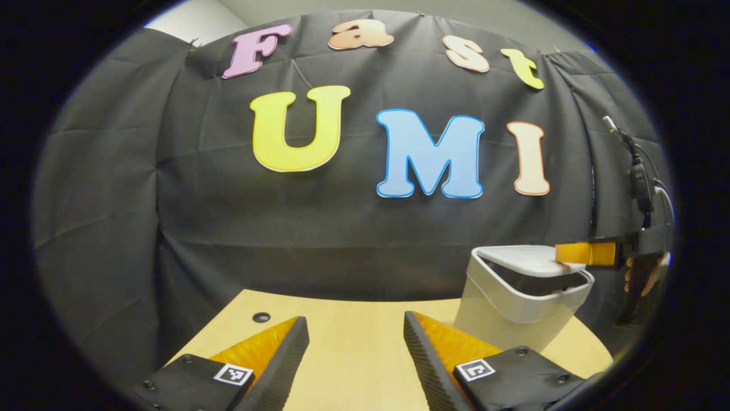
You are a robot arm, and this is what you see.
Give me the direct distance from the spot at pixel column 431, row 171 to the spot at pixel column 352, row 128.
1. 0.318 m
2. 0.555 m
1
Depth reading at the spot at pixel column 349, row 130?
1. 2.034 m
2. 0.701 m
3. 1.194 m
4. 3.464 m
2
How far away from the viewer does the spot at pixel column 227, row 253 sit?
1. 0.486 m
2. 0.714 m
2
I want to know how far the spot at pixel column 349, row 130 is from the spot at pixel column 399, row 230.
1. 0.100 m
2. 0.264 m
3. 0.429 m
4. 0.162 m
3
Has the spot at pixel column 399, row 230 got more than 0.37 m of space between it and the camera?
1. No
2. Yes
2
